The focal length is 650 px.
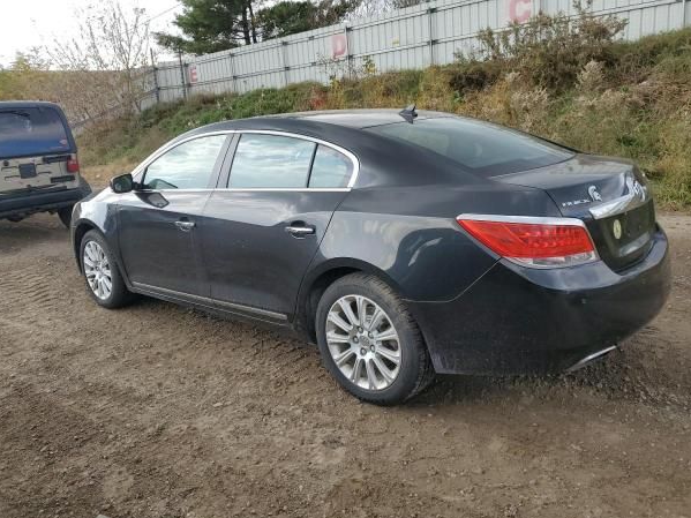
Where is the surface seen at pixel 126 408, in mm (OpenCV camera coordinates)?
(-1239, 848, 3651)

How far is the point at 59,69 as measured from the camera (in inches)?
892

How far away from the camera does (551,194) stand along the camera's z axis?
2.93m

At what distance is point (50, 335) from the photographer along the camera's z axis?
195 inches

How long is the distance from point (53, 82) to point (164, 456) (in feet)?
76.4

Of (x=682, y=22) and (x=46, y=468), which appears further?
(x=682, y=22)

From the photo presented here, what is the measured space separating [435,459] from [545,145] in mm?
2062

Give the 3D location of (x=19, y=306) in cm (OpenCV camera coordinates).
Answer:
(-294, 43, 581)

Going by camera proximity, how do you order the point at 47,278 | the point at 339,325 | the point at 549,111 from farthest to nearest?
the point at 549,111, the point at 47,278, the point at 339,325

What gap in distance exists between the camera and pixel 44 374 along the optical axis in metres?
4.20

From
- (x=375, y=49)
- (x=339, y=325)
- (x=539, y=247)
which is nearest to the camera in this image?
(x=539, y=247)

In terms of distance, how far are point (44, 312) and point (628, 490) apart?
15.7 ft

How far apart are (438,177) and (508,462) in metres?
1.38

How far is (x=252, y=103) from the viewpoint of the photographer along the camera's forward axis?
2023cm

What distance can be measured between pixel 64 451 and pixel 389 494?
5.50 feet

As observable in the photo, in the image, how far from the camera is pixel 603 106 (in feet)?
32.3

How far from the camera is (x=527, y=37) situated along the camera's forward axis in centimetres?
1211

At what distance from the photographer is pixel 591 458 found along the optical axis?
9.39ft

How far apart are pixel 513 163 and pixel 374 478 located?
177cm

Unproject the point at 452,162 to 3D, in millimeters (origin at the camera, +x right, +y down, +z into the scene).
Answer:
(546, -493, 3289)

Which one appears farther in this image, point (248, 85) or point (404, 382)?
point (248, 85)

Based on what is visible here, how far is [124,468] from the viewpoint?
3.05 metres

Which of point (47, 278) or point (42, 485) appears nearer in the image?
point (42, 485)
